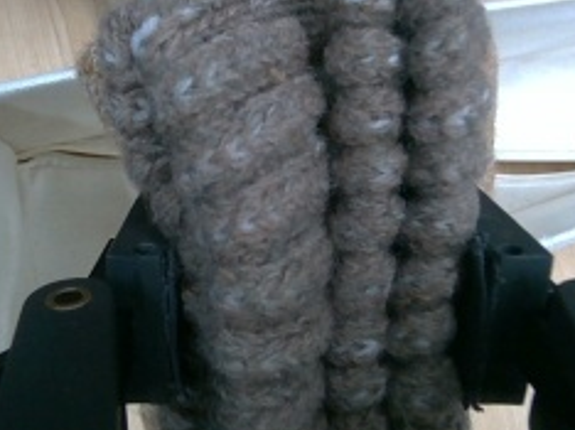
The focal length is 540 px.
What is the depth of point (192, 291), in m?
0.076
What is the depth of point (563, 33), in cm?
30.4
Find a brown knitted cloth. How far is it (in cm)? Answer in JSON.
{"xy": [293, 92], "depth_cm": 7.1}
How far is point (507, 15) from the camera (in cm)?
23.9
